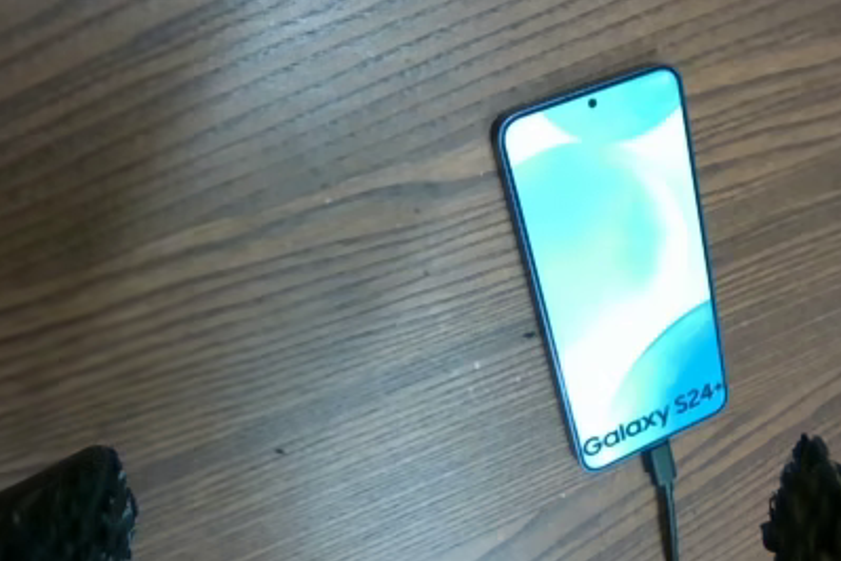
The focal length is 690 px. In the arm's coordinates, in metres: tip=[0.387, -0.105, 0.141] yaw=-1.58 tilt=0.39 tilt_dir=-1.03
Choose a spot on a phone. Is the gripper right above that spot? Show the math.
Phone: pixel (593, 146)
Where the gripper would land: (316, 238)
Error right in the picture ≈ 0.100 m
Error up in the picture ≈ 0.030 m
Picture right, in the arm's axes = (cos(yaw), sin(yaw)) = (cos(-1.58), sin(-1.58)) = (-0.009, -1.000)
Picture up, in the arm's axes = (-sin(yaw), cos(yaw)) = (1.000, -0.009)
Move = error right × picture right + error up × picture up = 0.100 × (-0.009, -1.000) + 0.030 × (1.000, -0.009) = (0.029, -0.100) m
Target = tip + move = (0.387, -0.105) + (0.029, -0.100) = (0.416, -0.205) m
Length of the move = √(0.029² + (-0.100)²) = 0.104 m
Lined up (within 0.02 m)? 0.104 ≥ 0.02, so no
